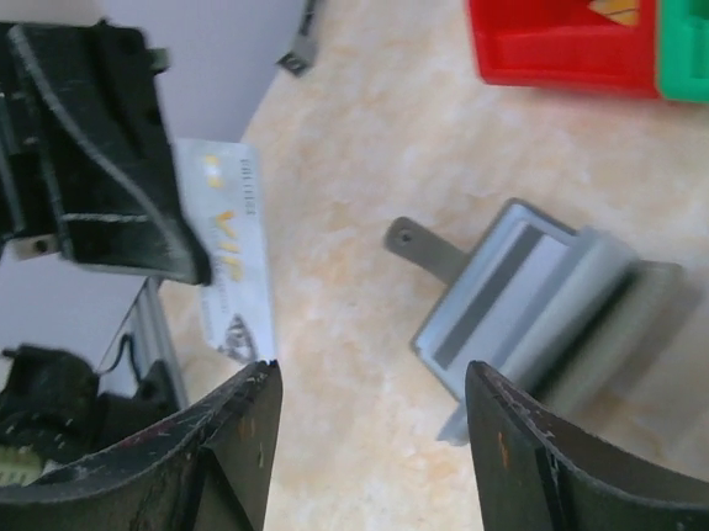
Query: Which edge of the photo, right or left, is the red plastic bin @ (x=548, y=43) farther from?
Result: Left.
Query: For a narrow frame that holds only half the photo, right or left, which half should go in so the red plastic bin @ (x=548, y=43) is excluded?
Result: Left.
